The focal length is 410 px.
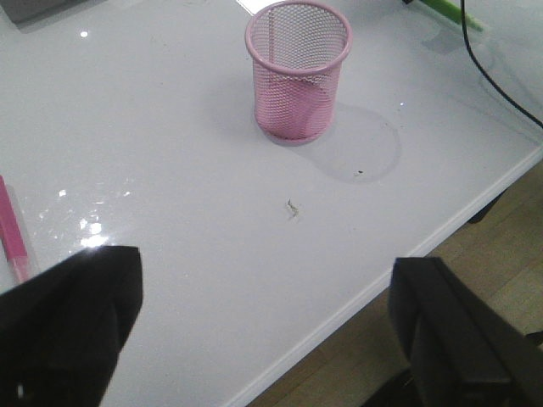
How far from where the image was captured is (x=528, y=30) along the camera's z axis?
49.0cm

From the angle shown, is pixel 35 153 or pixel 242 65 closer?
pixel 35 153

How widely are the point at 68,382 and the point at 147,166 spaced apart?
350mm

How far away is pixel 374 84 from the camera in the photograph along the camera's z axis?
1.482ft

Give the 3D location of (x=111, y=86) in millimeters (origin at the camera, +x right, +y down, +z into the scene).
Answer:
(-175, -107, 456)

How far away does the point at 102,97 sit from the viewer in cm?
44.9

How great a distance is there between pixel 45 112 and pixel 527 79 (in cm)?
51.4

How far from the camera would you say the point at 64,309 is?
82mm

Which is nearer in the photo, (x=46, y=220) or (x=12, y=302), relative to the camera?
(x=12, y=302)

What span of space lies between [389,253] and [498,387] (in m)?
0.295

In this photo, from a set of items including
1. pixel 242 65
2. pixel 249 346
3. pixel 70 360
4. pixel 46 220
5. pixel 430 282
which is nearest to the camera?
pixel 70 360

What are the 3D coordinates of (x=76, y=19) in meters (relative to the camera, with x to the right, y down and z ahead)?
(-0.238, -0.202, 0.512)

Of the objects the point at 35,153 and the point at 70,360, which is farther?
the point at 35,153

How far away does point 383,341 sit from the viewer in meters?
0.981

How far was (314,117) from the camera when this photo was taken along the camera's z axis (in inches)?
15.26

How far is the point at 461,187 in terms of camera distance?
0.386m

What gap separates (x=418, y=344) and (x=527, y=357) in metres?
0.021

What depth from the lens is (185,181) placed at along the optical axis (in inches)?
15.52

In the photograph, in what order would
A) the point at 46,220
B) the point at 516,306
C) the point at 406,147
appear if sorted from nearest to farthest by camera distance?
the point at 46,220 < the point at 406,147 < the point at 516,306

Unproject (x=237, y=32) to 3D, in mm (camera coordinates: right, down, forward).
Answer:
(-41, -181, 496)

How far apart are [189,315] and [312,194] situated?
0.150 m

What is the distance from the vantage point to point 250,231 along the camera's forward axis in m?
0.368

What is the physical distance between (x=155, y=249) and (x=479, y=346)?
1.042ft
